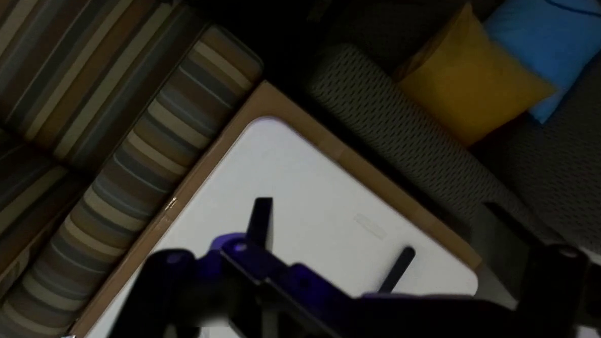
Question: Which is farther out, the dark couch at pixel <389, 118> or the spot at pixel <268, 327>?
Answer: the dark couch at pixel <389, 118>

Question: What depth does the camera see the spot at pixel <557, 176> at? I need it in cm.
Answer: approx. 80.0 cm

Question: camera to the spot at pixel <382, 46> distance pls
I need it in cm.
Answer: approx. 81.9 cm

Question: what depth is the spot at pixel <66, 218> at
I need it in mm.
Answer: approx. 712 mm

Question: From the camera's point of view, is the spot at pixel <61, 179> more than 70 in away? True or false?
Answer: false

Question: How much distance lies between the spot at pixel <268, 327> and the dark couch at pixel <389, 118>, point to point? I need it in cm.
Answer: approx. 68.1 cm

